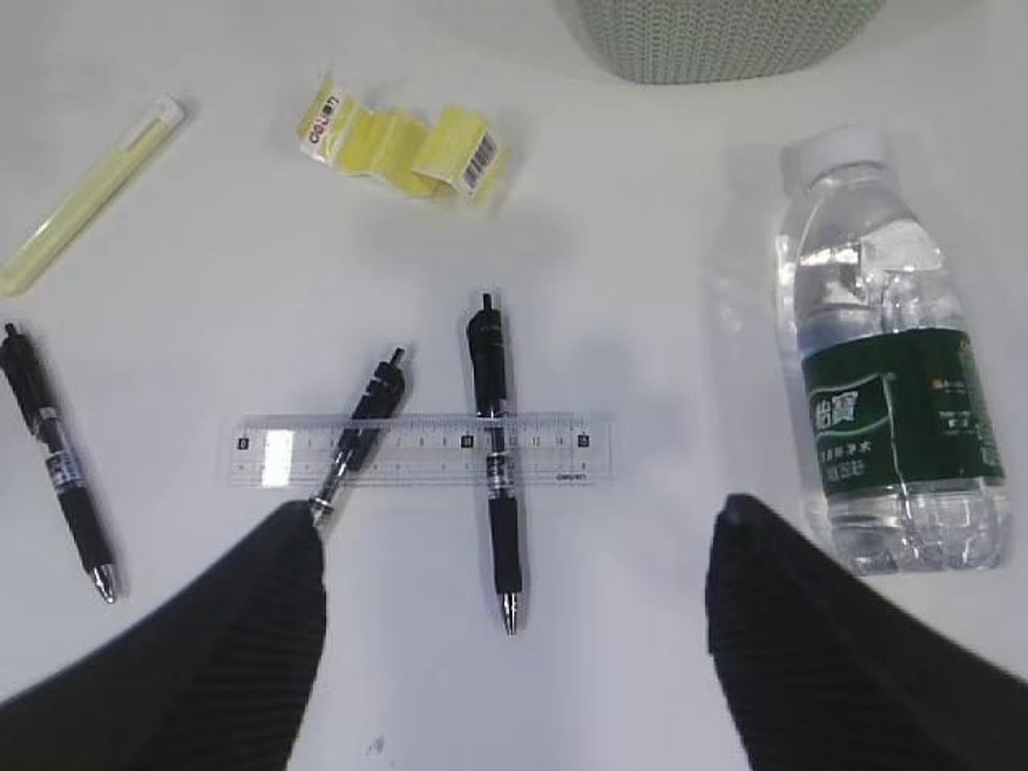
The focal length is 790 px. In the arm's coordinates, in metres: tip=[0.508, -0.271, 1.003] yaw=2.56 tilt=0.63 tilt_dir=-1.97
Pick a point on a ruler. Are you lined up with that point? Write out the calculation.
Ruler: pixel (558, 448)
Spot straight below the gripper: (567, 511)
Gap right in the picture: about -0.003 m
Gap up in the picture: about 0.027 m
Picture right, in the arm's axes = (cos(yaw), sin(yaw)) = (cos(2.56), sin(2.56)) = (-0.836, 0.549)
Picture up, in the arm's axes = (-sin(yaw), cos(yaw)) = (-0.549, -0.836)
Move = gap right * picture right + gap up * picture up = -0.003 * (-0.836, 0.549) + 0.027 * (-0.549, -0.836) = (-0.012, -0.024) m
Target = tip + move = (0.508, -0.271) + (-0.012, -0.024) = (0.496, -0.295) m
Length of the move = sqrt((-0.012)^2 + (-0.024)^2) = 0.027 m
Lined up (within 0.02 m)? 0.027 >= 0.02, so no
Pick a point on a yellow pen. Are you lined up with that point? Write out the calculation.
Yellow pen: pixel (155, 127)
Spot straight below the gripper: (567, 511)
Gap right in the picture: about -0.206 m
Gap up in the picture: about 0.196 m
Picture right, in the arm's axes = (cos(yaw), sin(yaw)) = (cos(2.56), sin(2.56)) = (-0.836, 0.549)
Picture up, in the arm's axes = (-sin(yaw), cos(yaw)) = (-0.549, -0.836)
Move = gap right * picture right + gap up * picture up = -0.206 * (-0.836, 0.549) + 0.196 * (-0.549, -0.836) = (0.065, -0.277) m
Target = tip + move = (0.508, -0.271) + (0.065, -0.277) = (0.573, -0.548) m
Length of the move = sqrt(0.065^2 + (-0.277)^2) = 0.285 m
Lined up (within 0.02 m)? 0.285 >= 0.02, so no
